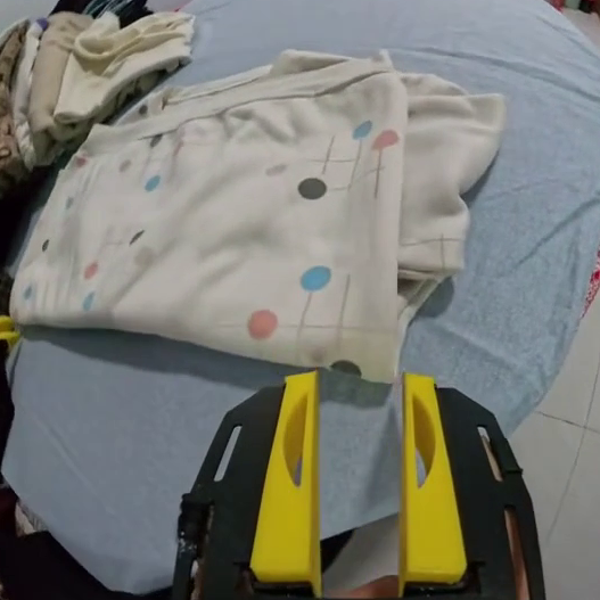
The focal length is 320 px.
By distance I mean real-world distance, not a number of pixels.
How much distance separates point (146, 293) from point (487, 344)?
259mm

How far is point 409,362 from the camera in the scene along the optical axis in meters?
0.197

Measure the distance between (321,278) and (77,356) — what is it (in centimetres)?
28.7

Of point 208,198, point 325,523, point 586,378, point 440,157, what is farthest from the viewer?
point 586,378

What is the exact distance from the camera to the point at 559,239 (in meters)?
0.188

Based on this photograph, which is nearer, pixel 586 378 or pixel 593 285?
pixel 593 285

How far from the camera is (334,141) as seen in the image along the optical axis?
262mm

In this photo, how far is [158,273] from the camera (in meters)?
0.257

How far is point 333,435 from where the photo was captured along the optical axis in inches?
7.32

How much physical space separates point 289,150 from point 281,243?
0.304 ft

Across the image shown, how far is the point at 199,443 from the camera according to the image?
0.221 metres

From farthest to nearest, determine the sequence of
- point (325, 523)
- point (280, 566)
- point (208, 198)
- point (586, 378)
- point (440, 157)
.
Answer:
point (586, 378) → point (208, 198) → point (440, 157) → point (325, 523) → point (280, 566)

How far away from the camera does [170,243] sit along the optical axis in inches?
10.52

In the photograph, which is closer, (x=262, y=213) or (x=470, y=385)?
(x=470, y=385)

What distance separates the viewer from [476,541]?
1.84 inches

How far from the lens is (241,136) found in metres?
0.295

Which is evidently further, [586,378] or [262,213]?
[586,378]

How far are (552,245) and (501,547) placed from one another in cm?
22.5

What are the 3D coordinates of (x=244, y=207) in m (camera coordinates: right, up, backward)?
(-0.046, 0.076, -0.261)

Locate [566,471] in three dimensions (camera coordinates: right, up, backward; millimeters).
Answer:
(875, -514, -682)

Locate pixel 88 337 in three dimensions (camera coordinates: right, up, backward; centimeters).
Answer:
(-23.3, -2.5, -31.4)

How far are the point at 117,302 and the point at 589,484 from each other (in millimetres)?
1314

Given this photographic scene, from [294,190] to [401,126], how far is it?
0.096 metres
